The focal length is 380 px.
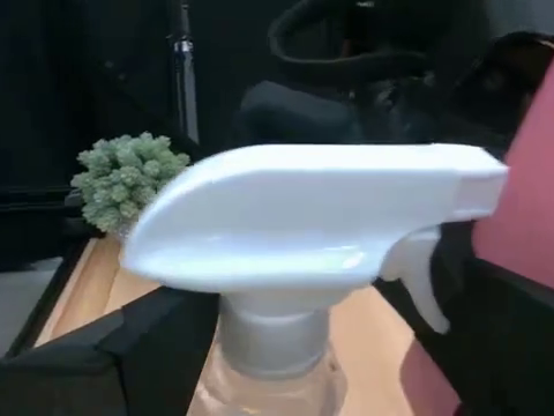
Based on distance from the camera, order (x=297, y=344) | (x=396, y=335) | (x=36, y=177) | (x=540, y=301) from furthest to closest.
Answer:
1. (x=36, y=177)
2. (x=396, y=335)
3. (x=297, y=344)
4. (x=540, y=301)

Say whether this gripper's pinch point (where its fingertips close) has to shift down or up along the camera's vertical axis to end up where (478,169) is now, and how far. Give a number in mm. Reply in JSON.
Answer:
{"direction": "up", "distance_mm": 28}

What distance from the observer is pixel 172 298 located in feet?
0.266

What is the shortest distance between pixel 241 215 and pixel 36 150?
59.2cm

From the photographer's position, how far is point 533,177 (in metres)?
0.093

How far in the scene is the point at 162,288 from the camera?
3.44 inches

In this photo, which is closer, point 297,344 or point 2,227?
point 297,344

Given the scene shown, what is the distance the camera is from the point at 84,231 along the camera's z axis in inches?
21.69

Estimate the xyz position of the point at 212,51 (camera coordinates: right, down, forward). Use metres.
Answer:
(-0.201, -0.497, 1.206)

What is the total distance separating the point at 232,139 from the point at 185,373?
7.6 centimetres

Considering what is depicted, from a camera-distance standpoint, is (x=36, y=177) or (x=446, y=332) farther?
(x=36, y=177)

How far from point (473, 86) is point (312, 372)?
0.398ft

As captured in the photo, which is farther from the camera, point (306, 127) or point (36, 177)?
point (36, 177)

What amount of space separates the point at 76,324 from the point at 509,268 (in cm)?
42.0

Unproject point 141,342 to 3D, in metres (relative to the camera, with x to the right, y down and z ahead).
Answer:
(-0.023, 0.023, 0.067)

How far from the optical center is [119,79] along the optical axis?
508mm

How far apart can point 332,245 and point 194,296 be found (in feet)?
0.111

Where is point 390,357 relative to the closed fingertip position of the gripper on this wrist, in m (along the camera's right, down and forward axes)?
(0.094, 0.130, 0.254)

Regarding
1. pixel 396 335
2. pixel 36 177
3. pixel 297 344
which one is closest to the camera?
pixel 297 344

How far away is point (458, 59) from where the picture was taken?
143 mm

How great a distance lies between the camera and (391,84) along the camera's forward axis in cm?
17.2

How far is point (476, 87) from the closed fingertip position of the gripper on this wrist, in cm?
9.5

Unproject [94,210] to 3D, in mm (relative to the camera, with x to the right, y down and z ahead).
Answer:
(-219, 4, 467)

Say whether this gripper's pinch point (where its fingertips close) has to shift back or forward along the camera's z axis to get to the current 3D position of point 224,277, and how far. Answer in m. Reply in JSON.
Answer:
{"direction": "back", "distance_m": 0.026}

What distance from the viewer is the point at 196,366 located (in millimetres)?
90

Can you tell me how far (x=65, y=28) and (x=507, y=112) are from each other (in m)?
0.516

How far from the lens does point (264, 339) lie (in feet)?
0.313
